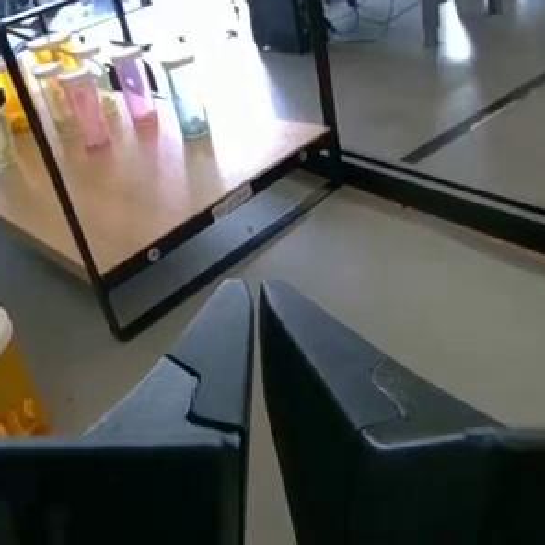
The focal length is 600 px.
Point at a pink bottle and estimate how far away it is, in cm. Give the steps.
Position in the image: (78, 81)
Endpoints: (75, 71), (104, 145)
Size in pixels = √((104 − 75)² + (145 − 71)²) = 79 px
Physical size ≈ 6.3 cm
Distance = focal length × physical size ÷ size in pixels = 600 × 6.3 ÷ 79 = 47.8 cm
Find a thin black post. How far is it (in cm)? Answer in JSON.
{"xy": [54, 175], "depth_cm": 30.5}
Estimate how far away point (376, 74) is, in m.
2.820
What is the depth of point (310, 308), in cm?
9.2
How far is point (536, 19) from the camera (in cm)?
294.3
